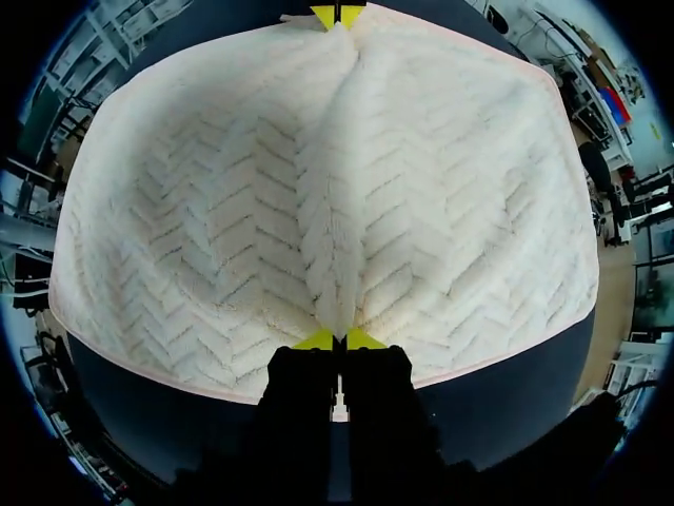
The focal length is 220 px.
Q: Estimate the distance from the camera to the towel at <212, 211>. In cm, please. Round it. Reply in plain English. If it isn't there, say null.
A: The camera's distance to the towel at <212, 211> comes out to 12 cm.
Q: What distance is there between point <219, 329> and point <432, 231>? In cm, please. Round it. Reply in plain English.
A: Going straight from point <219, 329> to point <432, 231> covers 13 cm.
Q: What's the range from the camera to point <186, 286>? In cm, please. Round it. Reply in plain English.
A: The z-distance from the camera to point <186, 286> is 11 cm.
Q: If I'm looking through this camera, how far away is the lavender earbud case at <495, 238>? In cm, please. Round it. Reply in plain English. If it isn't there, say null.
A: null
